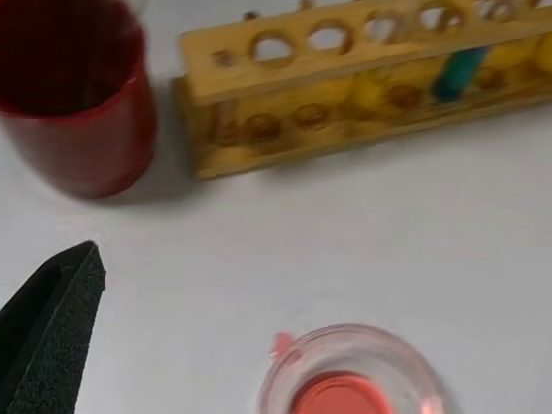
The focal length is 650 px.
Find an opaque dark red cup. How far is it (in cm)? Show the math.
Pixel: (52, 43)
Opposite edges: (4, 131), (142, 32)
Span in pixels = √((142 - 4)² + (131 - 32)²) = 170 px
Real span ≈ 7.8 cm
Distance from the camera = focal length · real span / span in pixels = 650 · 7.8 / 170 = 29.8 cm
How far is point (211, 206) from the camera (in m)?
0.37
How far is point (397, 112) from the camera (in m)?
0.39
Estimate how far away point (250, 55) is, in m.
0.31
